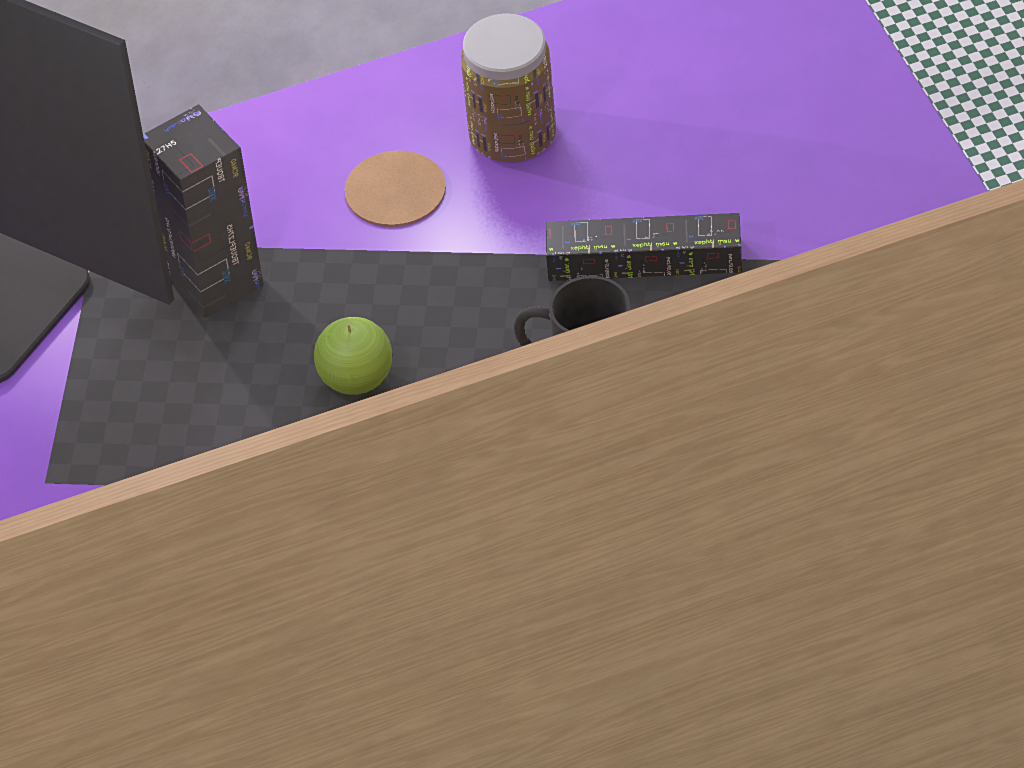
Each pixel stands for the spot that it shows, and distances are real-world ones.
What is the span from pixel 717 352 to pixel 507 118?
738 millimetres

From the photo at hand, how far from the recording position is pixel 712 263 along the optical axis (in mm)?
4045

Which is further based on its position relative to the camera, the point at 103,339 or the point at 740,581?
the point at 103,339

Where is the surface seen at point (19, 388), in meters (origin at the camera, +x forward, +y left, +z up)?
(4.021, 0.466, -0.004)

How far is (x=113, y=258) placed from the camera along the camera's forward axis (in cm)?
389.7

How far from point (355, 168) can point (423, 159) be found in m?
0.07

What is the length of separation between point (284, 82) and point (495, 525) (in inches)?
45.53

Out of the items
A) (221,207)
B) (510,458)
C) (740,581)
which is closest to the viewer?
(510,458)

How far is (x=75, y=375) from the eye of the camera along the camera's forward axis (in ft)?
13.21

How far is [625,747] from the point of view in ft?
12.42

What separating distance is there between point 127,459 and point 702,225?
59.0cm

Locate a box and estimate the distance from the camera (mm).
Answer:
[203,210], 3963 mm

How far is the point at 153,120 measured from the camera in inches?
177.38

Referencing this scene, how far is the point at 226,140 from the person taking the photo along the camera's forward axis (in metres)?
3.95

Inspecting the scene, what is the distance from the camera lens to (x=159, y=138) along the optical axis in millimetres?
3954

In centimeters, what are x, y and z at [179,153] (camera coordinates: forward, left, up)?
(393.9, 30.8, 21.3)

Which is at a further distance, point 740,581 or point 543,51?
point 543,51

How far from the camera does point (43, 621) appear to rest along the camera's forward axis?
11.045ft
